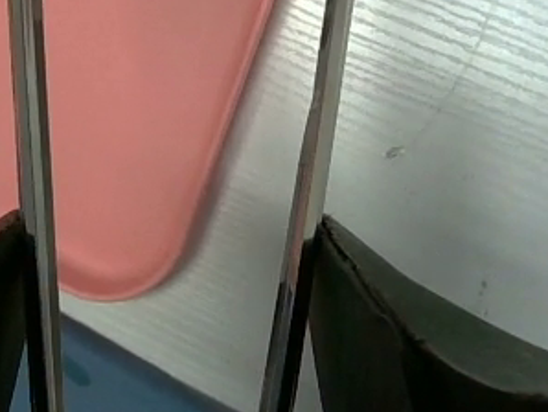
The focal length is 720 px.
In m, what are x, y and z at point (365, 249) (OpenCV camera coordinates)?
(0.015, 0.007, 0.126)

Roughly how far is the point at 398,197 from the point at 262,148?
47 mm

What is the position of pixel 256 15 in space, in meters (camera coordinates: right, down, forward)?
(-0.006, -0.063, 0.235)

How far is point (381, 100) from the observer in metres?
0.235

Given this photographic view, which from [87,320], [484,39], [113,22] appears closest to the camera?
[484,39]

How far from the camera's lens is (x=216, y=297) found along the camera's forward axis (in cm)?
25.6

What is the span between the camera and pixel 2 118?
0.862ft

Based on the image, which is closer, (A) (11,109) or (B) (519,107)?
(B) (519,107)

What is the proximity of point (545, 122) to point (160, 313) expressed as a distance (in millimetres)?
143

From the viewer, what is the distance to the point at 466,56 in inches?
8.94

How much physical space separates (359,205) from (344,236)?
0.110m

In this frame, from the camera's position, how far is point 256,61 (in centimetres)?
24.0

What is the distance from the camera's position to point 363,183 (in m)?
0.240

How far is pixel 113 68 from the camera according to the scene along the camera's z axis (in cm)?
25.0

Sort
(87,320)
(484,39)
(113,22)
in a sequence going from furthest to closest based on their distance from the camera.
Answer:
(87,320) → (113,22) → (484,39)

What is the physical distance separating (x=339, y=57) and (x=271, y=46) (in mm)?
23

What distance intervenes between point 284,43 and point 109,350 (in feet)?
0.415

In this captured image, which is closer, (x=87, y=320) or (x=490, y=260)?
(x=490, y=260)

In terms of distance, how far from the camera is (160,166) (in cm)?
25.0

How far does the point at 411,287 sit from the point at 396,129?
0.440 ft

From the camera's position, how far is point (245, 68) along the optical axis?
0.771 ft

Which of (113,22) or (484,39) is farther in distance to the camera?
(113,22)

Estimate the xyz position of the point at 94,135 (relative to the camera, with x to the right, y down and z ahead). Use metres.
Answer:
(-0.065, -0.026, 0.255)
